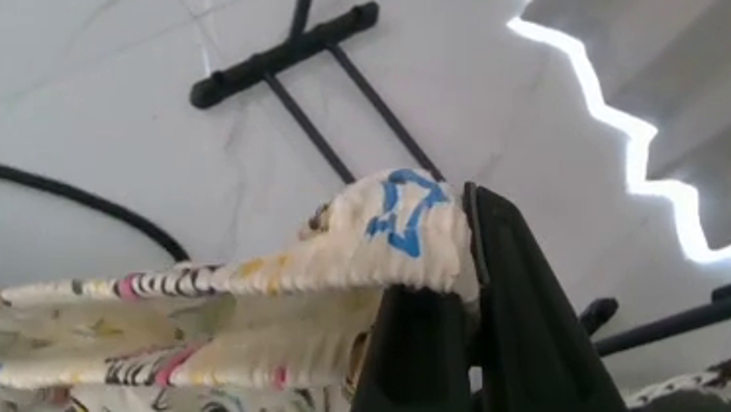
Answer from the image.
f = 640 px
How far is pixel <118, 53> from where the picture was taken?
111.9 centimetres.
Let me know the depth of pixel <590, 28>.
139.3 centimetres.
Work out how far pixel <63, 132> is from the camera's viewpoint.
104.4 centimetres.
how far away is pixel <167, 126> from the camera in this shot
109.6 centimetres.
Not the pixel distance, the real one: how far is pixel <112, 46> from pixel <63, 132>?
18.2 centimetres.
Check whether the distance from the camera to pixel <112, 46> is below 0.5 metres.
No.
